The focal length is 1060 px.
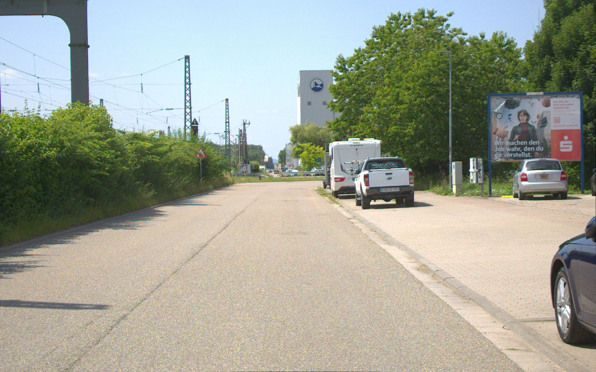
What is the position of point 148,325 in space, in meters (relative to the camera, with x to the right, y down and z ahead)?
(-1.39, 1.35, 10.08)

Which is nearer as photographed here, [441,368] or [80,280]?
[441,368]

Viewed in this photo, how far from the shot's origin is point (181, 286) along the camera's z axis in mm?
13366

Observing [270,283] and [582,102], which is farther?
[582,102]

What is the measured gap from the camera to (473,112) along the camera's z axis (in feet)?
190

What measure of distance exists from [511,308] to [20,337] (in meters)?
5.00

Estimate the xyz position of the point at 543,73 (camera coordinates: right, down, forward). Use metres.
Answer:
(11.93, -5.23, 51.20)

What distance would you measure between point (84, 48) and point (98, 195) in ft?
49.6

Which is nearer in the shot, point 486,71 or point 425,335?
point 425,335

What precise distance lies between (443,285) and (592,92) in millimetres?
31071

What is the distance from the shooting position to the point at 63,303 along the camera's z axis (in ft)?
38.1

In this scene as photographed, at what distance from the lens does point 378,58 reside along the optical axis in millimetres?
63016

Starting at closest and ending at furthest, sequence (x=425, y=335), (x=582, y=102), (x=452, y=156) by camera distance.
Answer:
(x=425, y=335) → (x=582, y=102) → (x=452, y=156)

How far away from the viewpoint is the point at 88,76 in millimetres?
44298

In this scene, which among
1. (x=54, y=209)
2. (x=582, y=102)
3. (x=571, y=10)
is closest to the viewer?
(x=54, y=209)

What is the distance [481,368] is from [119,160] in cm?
2418

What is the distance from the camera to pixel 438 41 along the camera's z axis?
58.2 m

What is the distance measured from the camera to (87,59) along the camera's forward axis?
1744 inches

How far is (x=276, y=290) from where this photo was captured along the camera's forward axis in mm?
12961

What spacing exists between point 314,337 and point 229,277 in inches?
199

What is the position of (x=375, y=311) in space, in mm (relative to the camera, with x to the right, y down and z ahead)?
(833, 1343, 11154)

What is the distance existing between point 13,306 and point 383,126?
4787cm

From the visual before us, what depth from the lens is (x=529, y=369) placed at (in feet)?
26.5
